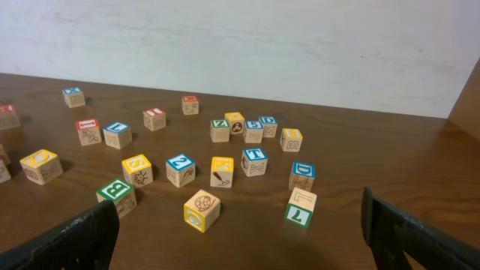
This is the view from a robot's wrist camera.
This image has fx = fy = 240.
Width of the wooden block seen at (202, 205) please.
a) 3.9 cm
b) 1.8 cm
a) 3.9 cm
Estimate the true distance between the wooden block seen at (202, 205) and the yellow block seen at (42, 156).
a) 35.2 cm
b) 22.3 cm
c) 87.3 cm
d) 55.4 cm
b) 22.3 cm
